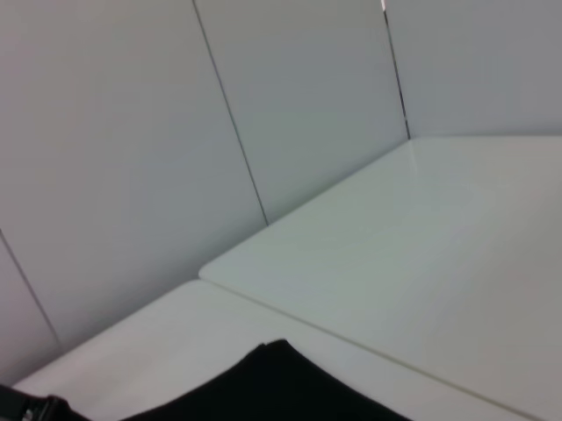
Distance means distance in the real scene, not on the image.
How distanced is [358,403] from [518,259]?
0.272m

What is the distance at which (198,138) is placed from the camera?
0.861 m

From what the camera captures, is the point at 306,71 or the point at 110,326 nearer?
the point at 110,326

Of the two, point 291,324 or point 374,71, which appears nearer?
point 291,324

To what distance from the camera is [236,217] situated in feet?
3.049

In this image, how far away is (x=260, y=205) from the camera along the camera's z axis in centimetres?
95.4

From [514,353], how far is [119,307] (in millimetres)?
584

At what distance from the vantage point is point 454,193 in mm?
832

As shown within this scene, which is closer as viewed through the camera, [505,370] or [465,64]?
[505,370]

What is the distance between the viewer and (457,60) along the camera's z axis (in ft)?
3.205

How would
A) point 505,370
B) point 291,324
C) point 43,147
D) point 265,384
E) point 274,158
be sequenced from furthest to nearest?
1. point 274,158
2. point 43,147
3. point 291,324
4. point 265,384
5. point 505,370

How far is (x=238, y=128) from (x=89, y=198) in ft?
0.878

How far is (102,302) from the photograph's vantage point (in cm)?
81.9

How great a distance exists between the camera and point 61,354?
793 mm

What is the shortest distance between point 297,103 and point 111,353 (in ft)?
1.712

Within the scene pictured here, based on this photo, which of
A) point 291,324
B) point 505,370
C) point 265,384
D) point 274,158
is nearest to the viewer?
point 505,370

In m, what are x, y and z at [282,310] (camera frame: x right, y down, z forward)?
(-0.005, 0.123, 0.669)

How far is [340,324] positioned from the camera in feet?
1.976

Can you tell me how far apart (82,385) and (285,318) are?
0.847ft

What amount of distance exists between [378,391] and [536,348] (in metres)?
0.146

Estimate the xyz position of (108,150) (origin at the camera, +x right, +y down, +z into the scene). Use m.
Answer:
(-0.261, -0.091, 0.784)

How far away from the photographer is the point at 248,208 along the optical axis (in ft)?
3.082

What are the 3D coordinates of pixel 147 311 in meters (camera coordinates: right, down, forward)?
(-0.203, 0.145, 0.779)
